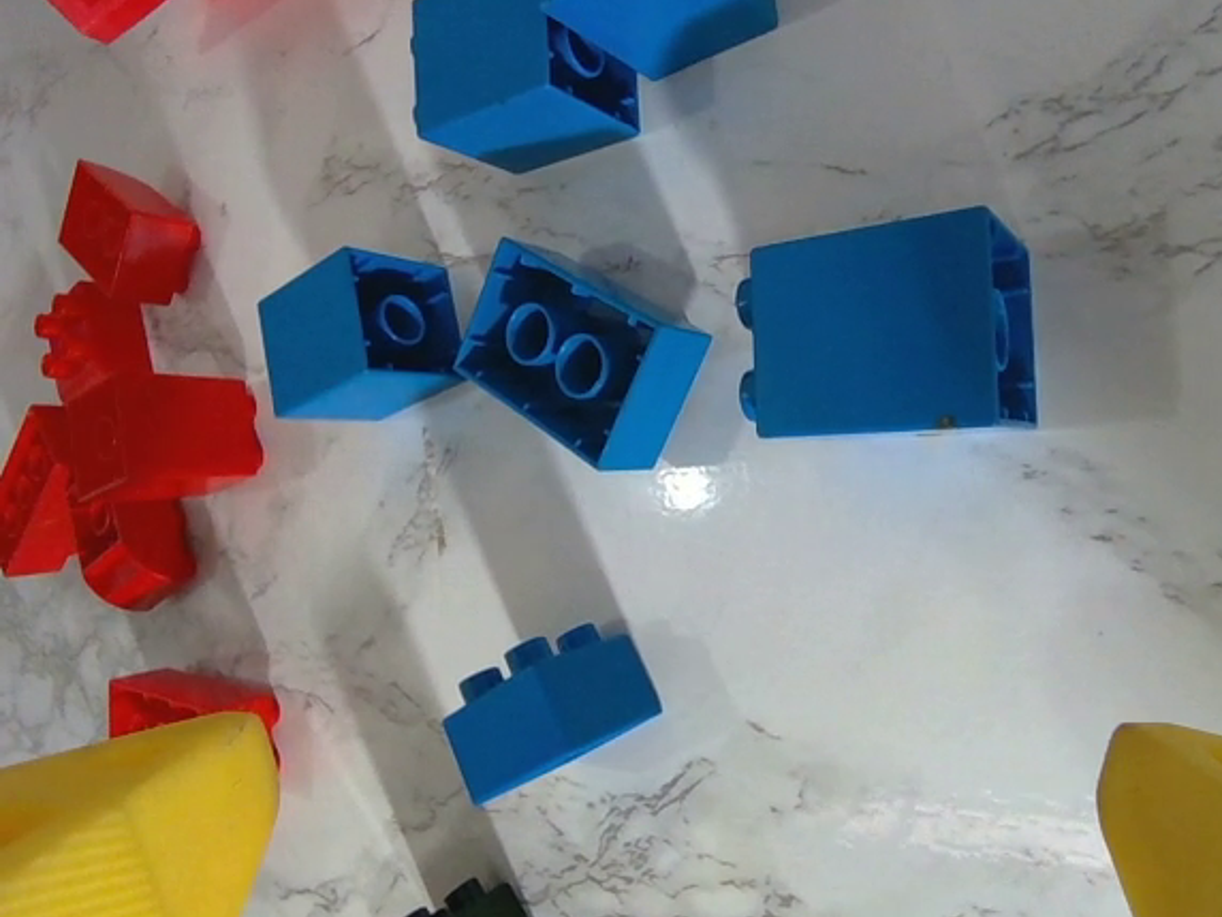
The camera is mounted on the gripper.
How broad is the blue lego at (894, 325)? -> around 3.1 centimetres
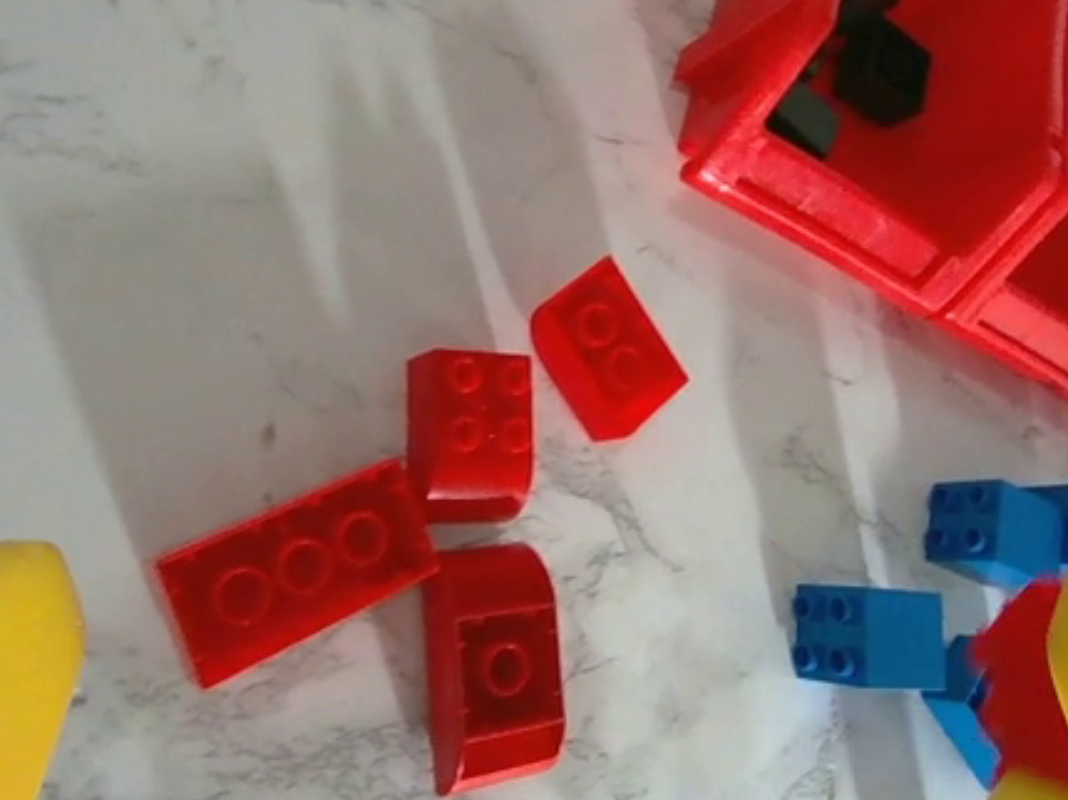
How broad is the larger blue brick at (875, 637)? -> around 3.1 centimetres
